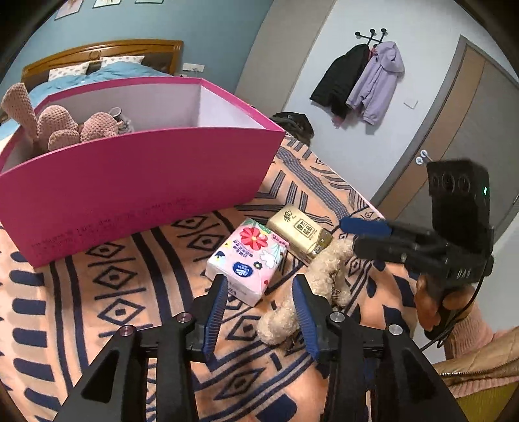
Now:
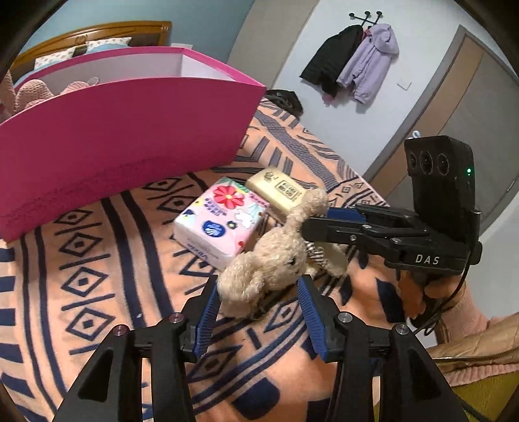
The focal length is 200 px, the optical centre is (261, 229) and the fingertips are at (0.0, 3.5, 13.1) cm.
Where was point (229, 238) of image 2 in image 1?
[256, 277]
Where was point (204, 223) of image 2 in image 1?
[234, 264]
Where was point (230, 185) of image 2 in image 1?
[254, 227]
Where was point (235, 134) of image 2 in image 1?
[256, 176]
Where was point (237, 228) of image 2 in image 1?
[262, 268]
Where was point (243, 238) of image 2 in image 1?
[267, 277]
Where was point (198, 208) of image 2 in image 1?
[228, 250]
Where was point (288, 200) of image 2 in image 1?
[306, 238]
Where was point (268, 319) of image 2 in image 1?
[288, 345]
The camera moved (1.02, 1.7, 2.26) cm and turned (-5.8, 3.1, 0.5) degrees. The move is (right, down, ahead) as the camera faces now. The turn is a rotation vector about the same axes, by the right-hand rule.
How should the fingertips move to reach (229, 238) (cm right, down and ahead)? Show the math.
Match in image 1: (256, 277)
Lens distortion: too large to triangulate
Depth by eye ≈ 14.2 cm
Right of the camera = (x − centre x) × depth / focal length = (229 − 261) × 14.2 / 200 = -2.3 cm
Down from the camera = (y − centre y) × depth / focal length = (238 − 229) × 14.2 / 200 = 0.6 cm
From the fingertips = (right, down, depth) − fingertips = (-2.3, 0.6, 14.2) − (0.0, 3.5, 13.1) = (-2.3, -2.9, 1.1) cm
Would closing now pinch that exact spot? no
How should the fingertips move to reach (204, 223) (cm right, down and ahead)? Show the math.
Match in image 1: (234, 264)
Lens distortion: small
With the camera's turn undone = (234, 264) rotated by (5.8, -3.1, -0.5) degrees = (224, 244)
Parallax in y = 244 − 223 = 21 px
Pixels from centre = 244 − 229 = 15 px
Depth = (focal length × move down − pixels from centre × move ahead) / parallax = (200 × 1.7 − 15 × 2.26) / 21 = (340 − 33.9) / 21 = 306.1 / 21 = 14.6 cm
Right of the camera = (x − centre x) × depth / focal length = (204 − 261) × 14.6 / 200 = -4.2 cm
Down from the camera = (y − centre y) × depth / focal length = (223 − 229) × 14.6 / 200 = -0.4 cm
From the fingertips = (right, down, depth) − fingertips = (-4.2, -0.4, 14.6) − (0.0, 3.5, 13.1) = (-4.2, -3.9, 1.5) cm
Would closing now pinch that exact spot? no
